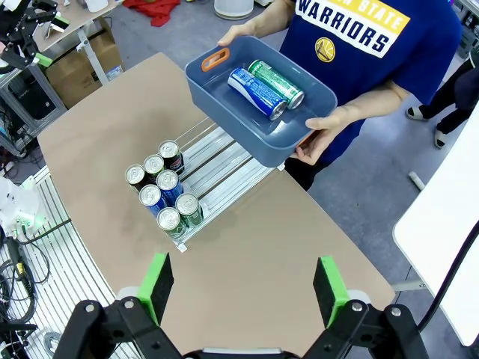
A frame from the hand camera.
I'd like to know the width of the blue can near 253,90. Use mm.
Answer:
48 millimetres.
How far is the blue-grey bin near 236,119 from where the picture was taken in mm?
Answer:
487 millimetres.
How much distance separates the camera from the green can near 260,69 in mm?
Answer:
555 millimetres.
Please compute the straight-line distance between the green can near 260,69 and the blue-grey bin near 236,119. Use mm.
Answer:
157 millimetres.
